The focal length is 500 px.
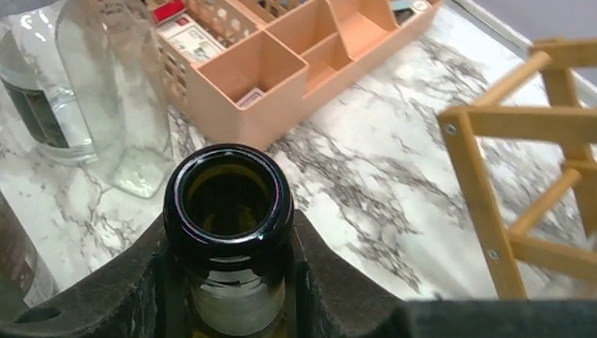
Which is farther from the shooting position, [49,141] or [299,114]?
[299,114]

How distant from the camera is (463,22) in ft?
2.136

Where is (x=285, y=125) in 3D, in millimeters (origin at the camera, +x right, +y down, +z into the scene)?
(-14, -44, 503)

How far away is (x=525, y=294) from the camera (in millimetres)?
387

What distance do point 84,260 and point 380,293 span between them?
1.282 ft

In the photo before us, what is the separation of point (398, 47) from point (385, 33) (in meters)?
0.029

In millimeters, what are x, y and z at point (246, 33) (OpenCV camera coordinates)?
(-53, -136, 495)

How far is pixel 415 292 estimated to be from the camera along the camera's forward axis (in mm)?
443

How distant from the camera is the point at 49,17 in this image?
0.351 m

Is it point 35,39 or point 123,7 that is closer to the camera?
point 123,7

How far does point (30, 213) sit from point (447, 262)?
0.380 m

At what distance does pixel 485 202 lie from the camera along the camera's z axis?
36.2 centimetres

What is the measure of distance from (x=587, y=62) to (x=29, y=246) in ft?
1.329

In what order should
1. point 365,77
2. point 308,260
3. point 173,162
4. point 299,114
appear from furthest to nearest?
1. point 365,77
2. point 299,114
3. point 173,162
4. point 308,260

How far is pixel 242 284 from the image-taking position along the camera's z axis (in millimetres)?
115

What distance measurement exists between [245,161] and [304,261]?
28 millimetres

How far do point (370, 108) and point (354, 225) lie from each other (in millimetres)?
146

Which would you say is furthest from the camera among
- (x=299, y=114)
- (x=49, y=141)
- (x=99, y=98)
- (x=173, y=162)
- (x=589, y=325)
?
(x=299, y=114)

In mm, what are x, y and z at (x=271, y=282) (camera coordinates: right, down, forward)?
(-7, 27, 120)

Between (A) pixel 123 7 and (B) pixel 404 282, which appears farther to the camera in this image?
(B) pixel 404 282

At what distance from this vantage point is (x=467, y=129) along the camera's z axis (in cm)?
33.9

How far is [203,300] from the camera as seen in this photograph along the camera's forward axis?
123mm

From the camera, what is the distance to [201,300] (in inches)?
4.91
